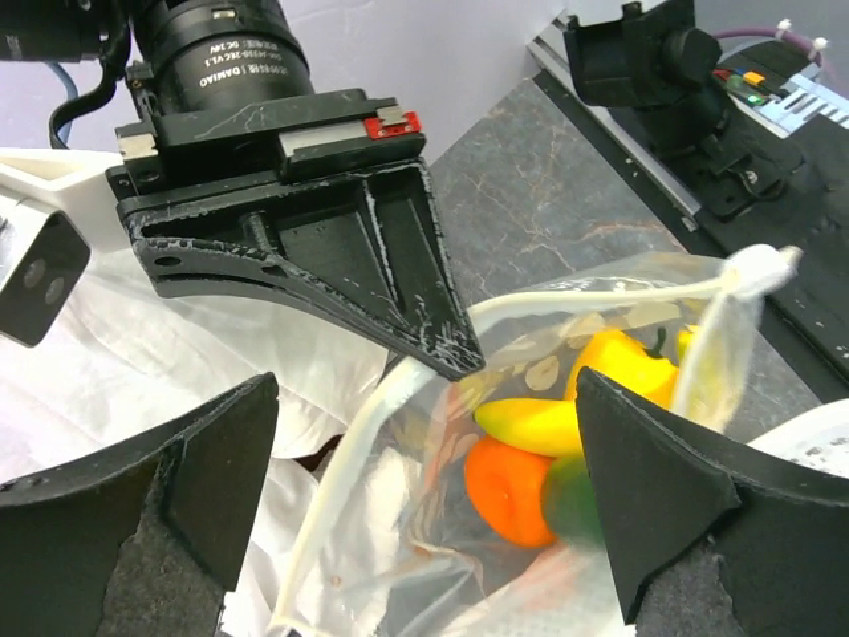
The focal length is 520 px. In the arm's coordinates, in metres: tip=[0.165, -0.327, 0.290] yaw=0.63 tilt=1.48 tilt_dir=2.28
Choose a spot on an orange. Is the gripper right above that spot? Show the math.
Orange: pixel (506, 477)
Where the gripper would land: (729, 525)
Error right in the image ≈ -0.090 m
Error up in the image ≈ 0.025 m
Image right, in the arm's axes = (cos(yaw), sin(yaw)) = (cos(0.63), sin(0.63)) = (0.808, 0.589)
Image up, in the arm's axes = (-sin(yaw), cos(yaw)) = (-0.589, 0.808)
Move = error right × image right + error up × image up = -0.090 × (0.808, 0.589) + 0.025 × (-0.589, 0.808) = (-0.087, -0.033) m
Goal = tip + move = (0.165, -0.327) + (-0.087, -0.033) = (0.078, -0.360) m
Distance to move = √((-0.087)² + (-0.033)²) = 0.093 m
Lined up (within 0.02 m)? 0.093 ≥ 0.02, so no
